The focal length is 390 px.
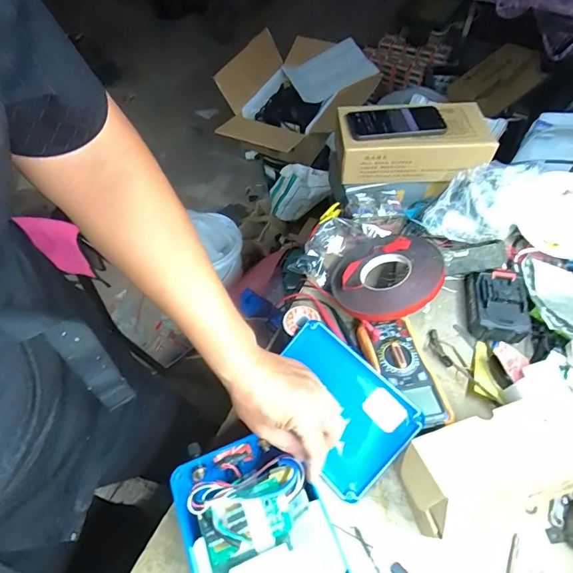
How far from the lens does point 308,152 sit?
4.431 feet

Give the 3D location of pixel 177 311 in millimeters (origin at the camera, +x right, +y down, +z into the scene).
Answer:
(-106, 24, 382)

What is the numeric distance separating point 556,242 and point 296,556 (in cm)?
64.9

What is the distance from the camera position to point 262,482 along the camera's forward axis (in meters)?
0.441

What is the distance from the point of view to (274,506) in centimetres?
42.8

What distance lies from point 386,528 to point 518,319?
33.7 cm

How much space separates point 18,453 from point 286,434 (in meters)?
0.243

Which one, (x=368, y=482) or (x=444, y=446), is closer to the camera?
(x=444, y=446)

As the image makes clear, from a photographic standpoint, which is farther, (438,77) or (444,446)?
(438,77)

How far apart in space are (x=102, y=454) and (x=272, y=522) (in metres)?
0.233

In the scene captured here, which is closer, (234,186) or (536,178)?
(536,178)

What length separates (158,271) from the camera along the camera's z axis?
36.2 centimetres

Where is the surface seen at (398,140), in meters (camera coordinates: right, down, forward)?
(0.185, -0.242, 0.647)

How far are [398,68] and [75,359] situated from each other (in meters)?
1.862

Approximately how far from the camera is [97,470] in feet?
1.599

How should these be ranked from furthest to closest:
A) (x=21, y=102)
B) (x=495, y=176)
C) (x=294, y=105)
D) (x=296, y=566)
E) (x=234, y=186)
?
(x=234, y=186), (x=294, y=105), (x=495, y=176), (x=296, y=566), (x=21, y=102)

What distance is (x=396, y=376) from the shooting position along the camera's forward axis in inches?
21.02

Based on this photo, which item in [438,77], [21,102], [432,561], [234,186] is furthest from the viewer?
[234,186]

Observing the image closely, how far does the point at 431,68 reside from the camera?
5.491 feet

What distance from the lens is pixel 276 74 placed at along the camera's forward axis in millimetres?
1529

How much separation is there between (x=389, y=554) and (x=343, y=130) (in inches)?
24.49

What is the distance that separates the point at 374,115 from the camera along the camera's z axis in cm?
68.1

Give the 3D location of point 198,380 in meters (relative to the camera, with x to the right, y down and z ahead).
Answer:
(-0.298, 0.318, 1.329)
